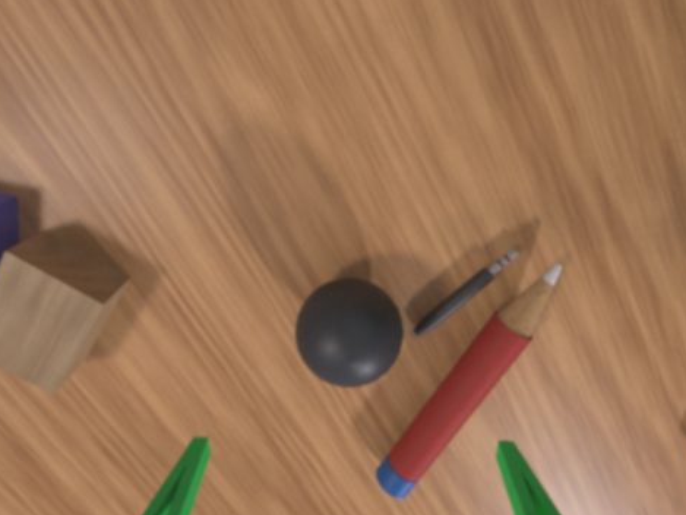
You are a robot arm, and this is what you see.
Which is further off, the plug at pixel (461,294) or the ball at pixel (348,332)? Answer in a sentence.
I'd go with the plug.
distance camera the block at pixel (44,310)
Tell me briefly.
Close to 0.189 m.
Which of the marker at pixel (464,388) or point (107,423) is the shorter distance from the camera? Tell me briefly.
Should be the marker at pixel (464,388).
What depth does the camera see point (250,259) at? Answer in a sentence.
The camera is 0.206 m from point (250,259).
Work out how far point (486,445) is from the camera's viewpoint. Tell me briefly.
Maybe 0.241 m.
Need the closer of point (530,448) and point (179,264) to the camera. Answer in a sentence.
It looks like point (179,264) is nearer.
